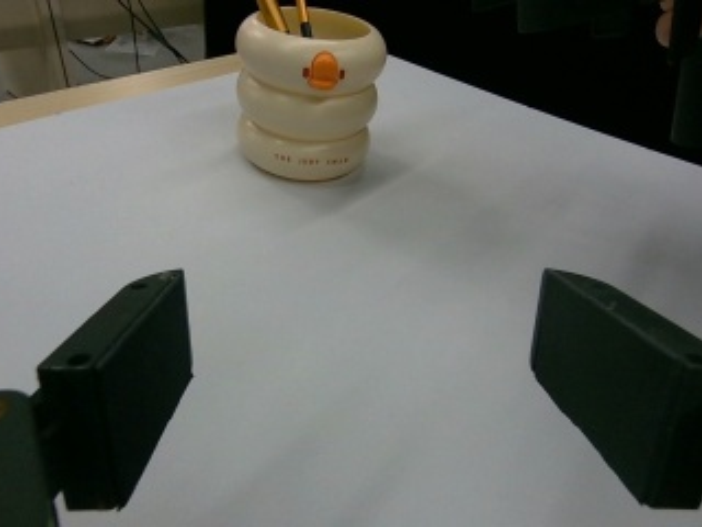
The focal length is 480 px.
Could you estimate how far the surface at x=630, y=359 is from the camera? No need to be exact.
~8 centimetres.

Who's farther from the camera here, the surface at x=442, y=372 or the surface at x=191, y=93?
The surface at x=191, y=93.

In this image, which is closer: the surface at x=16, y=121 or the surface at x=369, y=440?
The surface at x=369, y=440.

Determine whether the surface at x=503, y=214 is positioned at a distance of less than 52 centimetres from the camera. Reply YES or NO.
YES.

